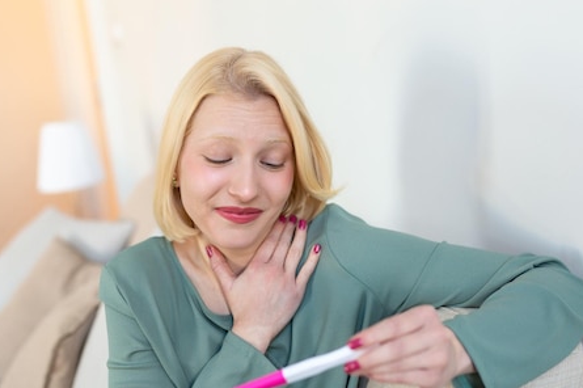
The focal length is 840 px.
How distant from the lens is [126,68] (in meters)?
3.44

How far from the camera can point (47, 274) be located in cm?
240

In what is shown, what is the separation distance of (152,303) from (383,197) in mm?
647

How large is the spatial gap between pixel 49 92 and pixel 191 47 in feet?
7.47

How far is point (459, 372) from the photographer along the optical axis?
3.18 ft

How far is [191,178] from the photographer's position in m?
1.19

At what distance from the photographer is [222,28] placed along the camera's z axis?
2.33 meters

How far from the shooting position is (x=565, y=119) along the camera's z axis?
1152mm

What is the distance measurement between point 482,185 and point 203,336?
0.51 meters

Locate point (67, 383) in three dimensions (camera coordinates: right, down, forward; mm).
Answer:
(-506, 427, 1899)

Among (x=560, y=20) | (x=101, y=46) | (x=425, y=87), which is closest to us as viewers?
(x=560, y=20)

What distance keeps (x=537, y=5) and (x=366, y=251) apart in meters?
0.42

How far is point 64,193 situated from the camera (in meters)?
4.69

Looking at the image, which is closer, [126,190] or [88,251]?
[88,251]

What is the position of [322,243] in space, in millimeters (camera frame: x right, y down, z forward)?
(47, 73, 1253)

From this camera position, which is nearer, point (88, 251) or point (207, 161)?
point (207, 161)

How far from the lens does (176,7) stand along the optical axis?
8.78 ft

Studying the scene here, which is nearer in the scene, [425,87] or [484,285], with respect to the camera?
[484,285]

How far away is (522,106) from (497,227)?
0.21m

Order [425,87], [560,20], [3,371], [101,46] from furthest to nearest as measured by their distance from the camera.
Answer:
[101,46], [3,371], [425,87], [560,20]

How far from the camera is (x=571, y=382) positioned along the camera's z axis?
1.05 metres

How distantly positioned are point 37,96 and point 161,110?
1889 millimetres

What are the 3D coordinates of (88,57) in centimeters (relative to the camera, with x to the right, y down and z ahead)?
(-95, -64, 398)
